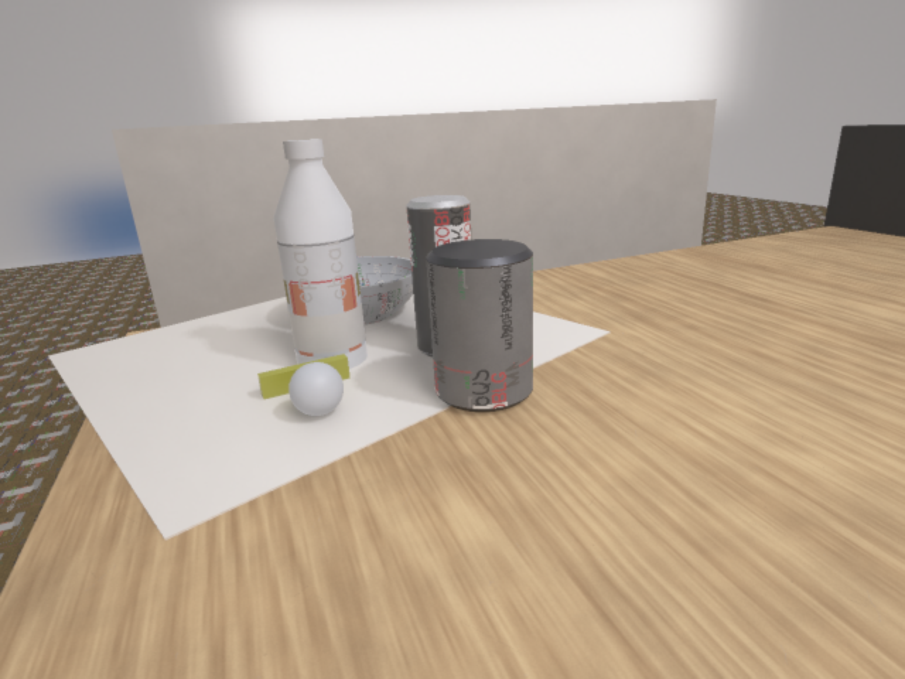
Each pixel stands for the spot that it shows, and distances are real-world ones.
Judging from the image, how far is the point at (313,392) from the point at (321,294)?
3.9 inches
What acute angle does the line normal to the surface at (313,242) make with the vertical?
89 deg
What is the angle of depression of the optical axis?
21 deg
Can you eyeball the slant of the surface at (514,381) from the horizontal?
90 deg
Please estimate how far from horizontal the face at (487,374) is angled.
90 deg
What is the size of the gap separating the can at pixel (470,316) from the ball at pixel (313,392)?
2.6 inches
